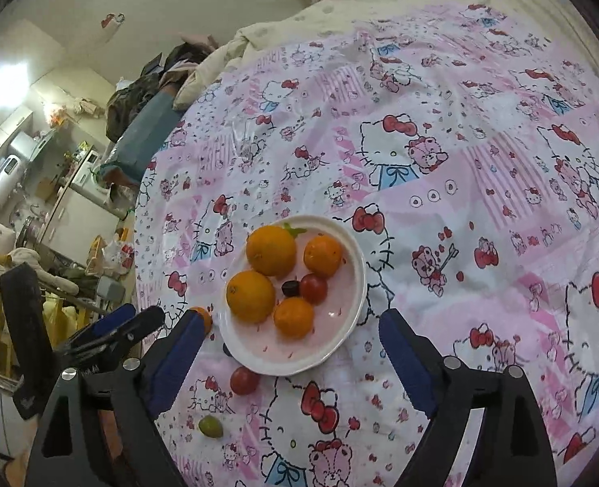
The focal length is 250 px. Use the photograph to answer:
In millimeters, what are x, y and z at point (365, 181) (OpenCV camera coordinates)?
(84, -79, 304)

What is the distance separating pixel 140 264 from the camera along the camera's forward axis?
1.584 ft

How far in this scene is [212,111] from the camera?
0.591 meters

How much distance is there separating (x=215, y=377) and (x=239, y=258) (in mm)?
173

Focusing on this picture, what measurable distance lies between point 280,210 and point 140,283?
14.64 inches

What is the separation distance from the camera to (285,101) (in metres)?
0.461

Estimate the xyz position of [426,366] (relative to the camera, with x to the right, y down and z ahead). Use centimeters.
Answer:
(4.3, 4.1, 6.9)

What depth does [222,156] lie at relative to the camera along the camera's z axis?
0.512m

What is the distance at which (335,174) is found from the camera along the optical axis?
0.337 meters

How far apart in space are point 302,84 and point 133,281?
1793 mm

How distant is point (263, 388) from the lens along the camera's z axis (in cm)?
25.8

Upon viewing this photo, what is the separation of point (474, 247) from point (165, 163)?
2.036ft

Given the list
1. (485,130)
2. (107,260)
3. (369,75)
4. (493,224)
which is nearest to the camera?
(493,224)

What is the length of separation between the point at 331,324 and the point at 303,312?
0.033 metres

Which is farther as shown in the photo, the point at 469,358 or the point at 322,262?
the point at 322,262

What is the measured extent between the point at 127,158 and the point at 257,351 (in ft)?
1.771

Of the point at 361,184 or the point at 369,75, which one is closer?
the point at 361,184

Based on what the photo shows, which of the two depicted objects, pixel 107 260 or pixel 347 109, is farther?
pixel 107 260

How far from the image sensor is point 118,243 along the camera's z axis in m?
1.685

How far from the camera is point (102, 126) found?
2.061 m

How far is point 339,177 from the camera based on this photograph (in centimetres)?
33.1

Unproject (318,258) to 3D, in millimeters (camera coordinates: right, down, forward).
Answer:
(20, 16, 267)

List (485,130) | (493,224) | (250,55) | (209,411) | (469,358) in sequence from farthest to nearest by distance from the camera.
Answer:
(250,55)
(209,411)
(485,130)
(493,224)
(469,358)
